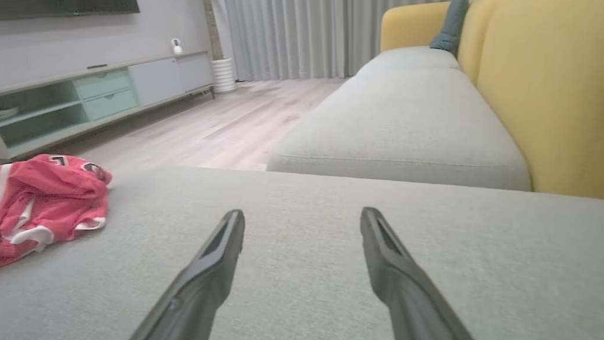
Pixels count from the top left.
What's the distance from my viewpoint to pixel [10, 48], in m? Round it. Roughly 1.8 m.
What's the distance from my viewpoint to pixel [277, 123], in m? Round it. Roughly 2.1 m.
What's the distance from my viewpoint to pixel [116, 109], in m? Round it. Roughly 2.2 m.
What's the distance from my viewpoint to pixel [361, 42], in m? Round it. Roughly 3.6 m.
What's the distance from my viewpoint to pixel [116, 157], in m? Round it. Roughly 1.8 m.
What's the distance from my viewpoint to pixel [62, 22], in m? Round it. Roughly 2.1 m.
Kindly provide the distance between pixel [277, 123] and pixel [258, 89]. Measure in m. Round it. Around 1.6 m.
does pixel [258, 89] exceed 8 m in distance from the camera no
